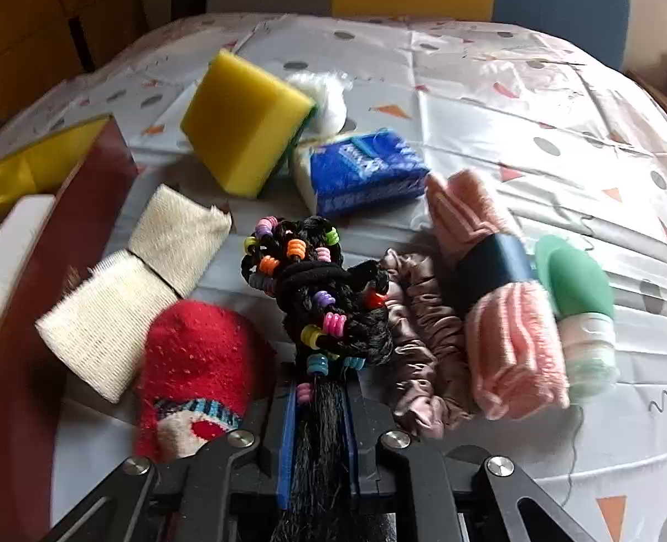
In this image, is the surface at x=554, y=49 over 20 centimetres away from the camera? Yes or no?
yes

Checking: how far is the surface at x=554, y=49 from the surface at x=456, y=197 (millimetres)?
They're about 523 millimetres apart.

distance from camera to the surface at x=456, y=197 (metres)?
Estimated at 0.155 metres.

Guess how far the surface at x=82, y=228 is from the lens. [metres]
0.152 metres or so.

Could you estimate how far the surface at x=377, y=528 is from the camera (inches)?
I'd estimate 2.8 inches.

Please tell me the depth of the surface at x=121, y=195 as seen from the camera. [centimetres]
Close to 20.1 centimetres.

